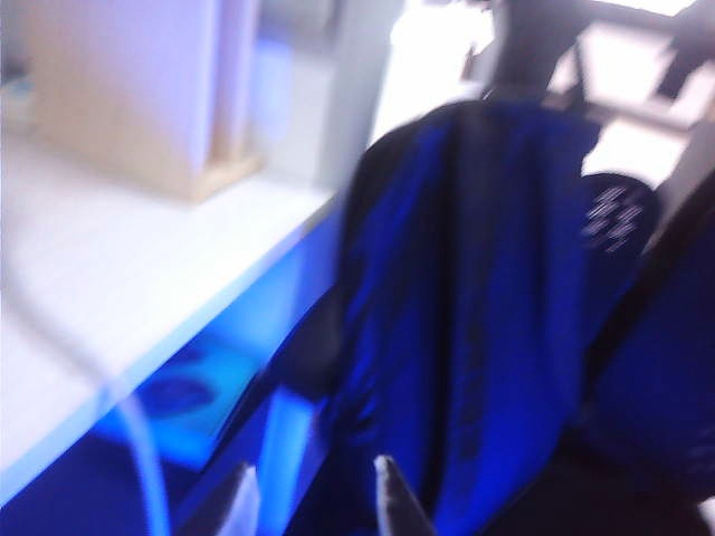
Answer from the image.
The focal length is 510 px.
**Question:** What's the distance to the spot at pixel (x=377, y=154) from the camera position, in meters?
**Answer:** 0.402 meters.

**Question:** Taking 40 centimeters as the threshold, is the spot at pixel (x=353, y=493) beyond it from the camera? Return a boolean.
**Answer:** True

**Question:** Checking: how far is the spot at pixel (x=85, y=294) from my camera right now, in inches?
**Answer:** 14.3 inches.

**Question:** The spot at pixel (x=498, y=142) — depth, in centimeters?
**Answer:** 40.0 centimeters.

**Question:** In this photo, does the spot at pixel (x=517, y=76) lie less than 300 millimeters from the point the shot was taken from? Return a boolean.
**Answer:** False

